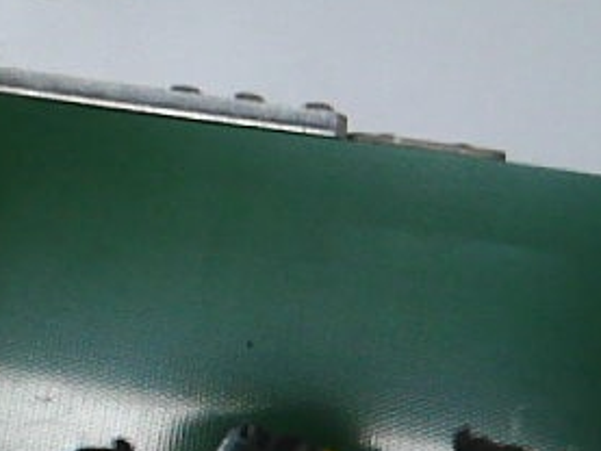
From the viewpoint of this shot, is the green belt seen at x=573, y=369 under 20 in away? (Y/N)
Y.
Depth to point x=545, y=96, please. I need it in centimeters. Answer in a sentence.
In camera coordinates, point x=545, y=96 has a depth of 29.3 cm.
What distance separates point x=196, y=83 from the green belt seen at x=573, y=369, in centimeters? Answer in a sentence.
As the crow flies, point x=196, y=83 to the green belt seen at x=573, y=369 is 13.6 cm.
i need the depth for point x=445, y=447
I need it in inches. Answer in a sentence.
Looking through the camera, point x=445, y=447 is about 8.0 in away.
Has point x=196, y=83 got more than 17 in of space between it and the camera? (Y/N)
N.
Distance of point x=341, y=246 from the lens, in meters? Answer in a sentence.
Point x=341, y=246 appears at a camera distance of 0.213 m.
